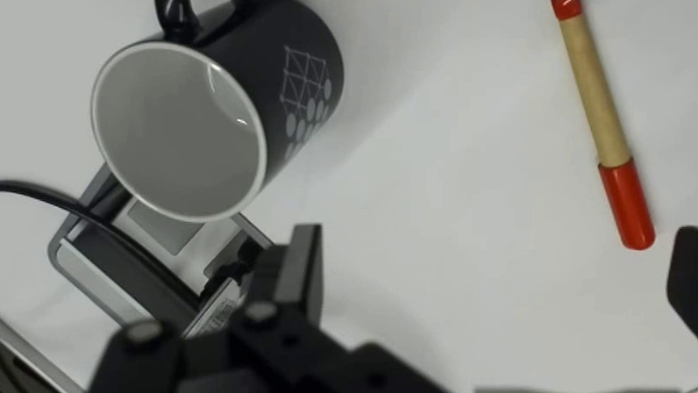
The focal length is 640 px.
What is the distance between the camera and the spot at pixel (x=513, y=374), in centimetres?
39.6 centimetres

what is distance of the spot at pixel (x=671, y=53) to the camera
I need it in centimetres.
28.0 centimetres

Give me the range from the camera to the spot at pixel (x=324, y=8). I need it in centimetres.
32.4 centimetres

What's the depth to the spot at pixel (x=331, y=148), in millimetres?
361 millimetres

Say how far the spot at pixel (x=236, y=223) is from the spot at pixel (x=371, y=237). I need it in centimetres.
9.0 centimetres

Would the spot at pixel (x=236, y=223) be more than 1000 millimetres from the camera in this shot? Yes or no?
no

